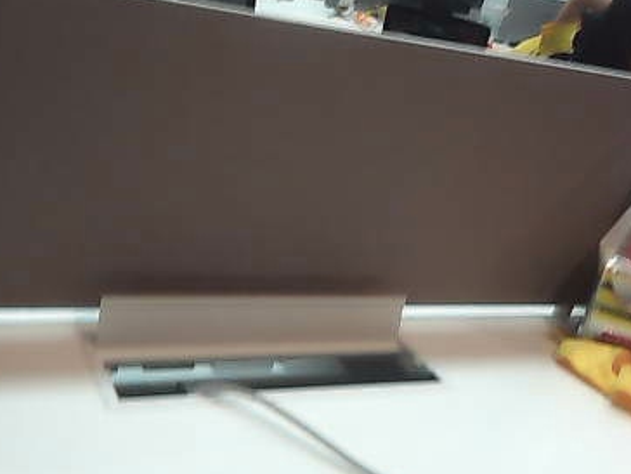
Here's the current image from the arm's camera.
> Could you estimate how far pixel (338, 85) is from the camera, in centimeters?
That's 78.4 centimeters.
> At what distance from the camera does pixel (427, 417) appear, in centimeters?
Around 80.9 centimeters.
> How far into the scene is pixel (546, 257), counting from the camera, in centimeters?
It's 103.7 centimeters away.
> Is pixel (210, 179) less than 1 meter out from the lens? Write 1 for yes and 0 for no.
1
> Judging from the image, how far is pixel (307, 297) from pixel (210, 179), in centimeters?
roughly 18.6 centimeters
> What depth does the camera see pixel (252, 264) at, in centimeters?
Maybe 84.1 centimeters.
